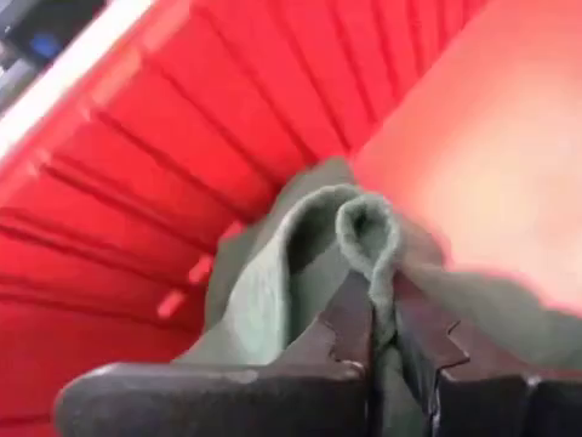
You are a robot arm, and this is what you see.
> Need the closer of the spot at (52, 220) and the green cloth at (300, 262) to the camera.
The green cloth at (300, 262) sits closer.
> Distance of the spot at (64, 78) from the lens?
It's 6.8 inches away.
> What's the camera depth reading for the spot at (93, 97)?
Its depth is about 6.9 inches.
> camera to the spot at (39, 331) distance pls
It's about 8.7 inches away.
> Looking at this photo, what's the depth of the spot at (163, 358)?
I'd estimate 11.6 inches.
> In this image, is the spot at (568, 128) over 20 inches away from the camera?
nope
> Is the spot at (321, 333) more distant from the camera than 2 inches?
yep
